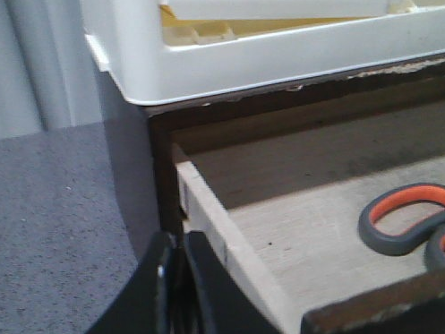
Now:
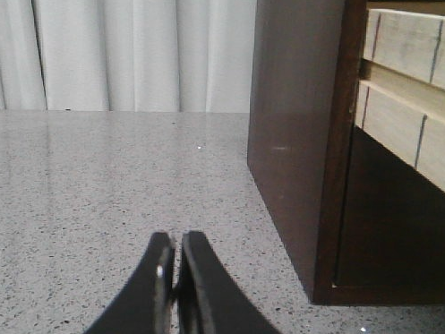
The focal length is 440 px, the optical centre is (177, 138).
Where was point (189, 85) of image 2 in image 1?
[48, 103]
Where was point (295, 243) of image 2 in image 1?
hidden
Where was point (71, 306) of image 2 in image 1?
out of view
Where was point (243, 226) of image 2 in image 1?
hidden
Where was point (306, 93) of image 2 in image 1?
[144, 209]
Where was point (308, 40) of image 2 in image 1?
[136, 163]
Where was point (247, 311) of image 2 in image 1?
on the gripper
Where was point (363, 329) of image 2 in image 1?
out of view
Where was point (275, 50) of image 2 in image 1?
[115, 131]
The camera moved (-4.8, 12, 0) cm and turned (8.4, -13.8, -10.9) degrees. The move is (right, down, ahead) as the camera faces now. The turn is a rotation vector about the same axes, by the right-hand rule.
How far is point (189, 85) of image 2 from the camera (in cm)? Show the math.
Same point in image 1: (48, 103)
Lens distortion: small
Without the rotation = (48, 103) rotated by (-8.4, 13.8, 10.9) degrees = (160, 155)
Shift in y = 155 - 85 = 70 px
Pixels from centre = 155 - 138 = 17 px
Depth = (focal length · move down - pixels from centre · move ahead) / shift = (440 · 12 - 17 · 0) / 70 = (5280 - 0) / 70 = 5280 / 70 = 75.4 cm
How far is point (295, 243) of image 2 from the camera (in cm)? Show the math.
Same point in image 1: hidden, so can't triangulate
Depth ≈ 30.7 cm
